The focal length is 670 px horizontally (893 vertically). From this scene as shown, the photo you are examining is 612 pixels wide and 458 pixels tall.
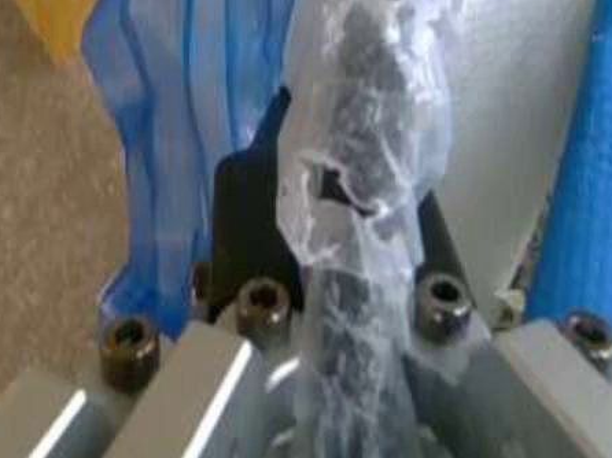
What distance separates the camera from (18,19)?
1.484ft

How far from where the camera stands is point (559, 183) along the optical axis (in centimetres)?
16.1

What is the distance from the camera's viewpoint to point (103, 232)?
42.6 cm

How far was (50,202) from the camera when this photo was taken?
1.385 ft

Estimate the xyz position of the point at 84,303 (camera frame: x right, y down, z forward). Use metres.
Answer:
(-0.138, 0.034, 0.410)

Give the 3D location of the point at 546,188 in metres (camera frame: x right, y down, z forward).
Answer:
(0.061, -0.008, 0.176)

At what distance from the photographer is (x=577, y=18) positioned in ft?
0.553

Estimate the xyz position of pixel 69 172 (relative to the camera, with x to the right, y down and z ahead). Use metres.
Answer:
(-0.157, -0.028, 0.432)

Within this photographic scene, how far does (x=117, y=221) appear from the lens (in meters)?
0.430

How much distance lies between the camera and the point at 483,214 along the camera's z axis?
0.582 ft

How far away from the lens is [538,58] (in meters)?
0.169

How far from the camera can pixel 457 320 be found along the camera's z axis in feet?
0.334
